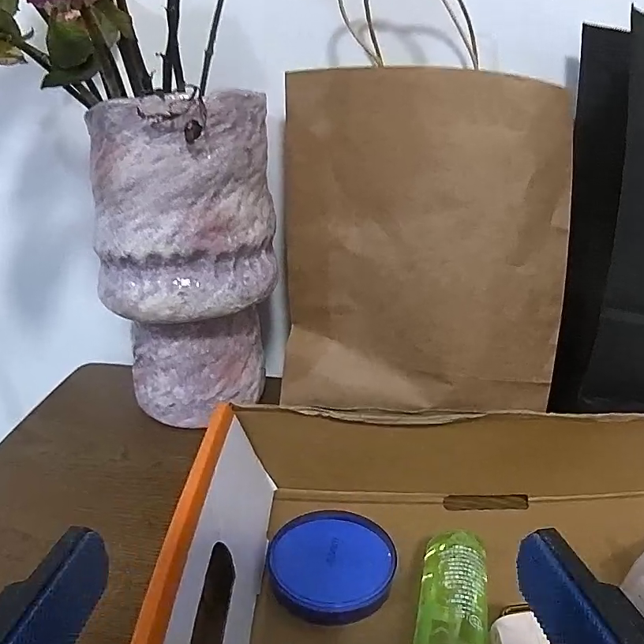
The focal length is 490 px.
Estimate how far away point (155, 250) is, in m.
0.27
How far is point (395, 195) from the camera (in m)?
0.30
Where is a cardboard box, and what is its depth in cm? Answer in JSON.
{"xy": [619, 484], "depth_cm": 28.1}
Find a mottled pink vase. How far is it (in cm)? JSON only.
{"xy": [185, 209], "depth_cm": 26.5}
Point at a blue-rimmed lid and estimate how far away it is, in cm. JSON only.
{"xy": [329, 562], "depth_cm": 23.3}
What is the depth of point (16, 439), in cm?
34.0
